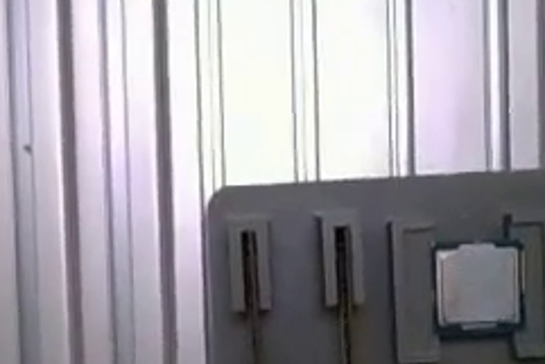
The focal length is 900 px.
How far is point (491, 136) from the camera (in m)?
0.365
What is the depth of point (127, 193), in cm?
37.2
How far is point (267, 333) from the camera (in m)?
0.364
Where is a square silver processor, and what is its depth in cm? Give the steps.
Position in the image: (480, 272)
Edges: (478, 243), (478, 331)
Apparent size = 331 - 243 = 88 px
Real size ≈ 3.5 cm
Depth = focal length * real size / apparent size = 900 * 3.5 / 88 = 35.8 cm
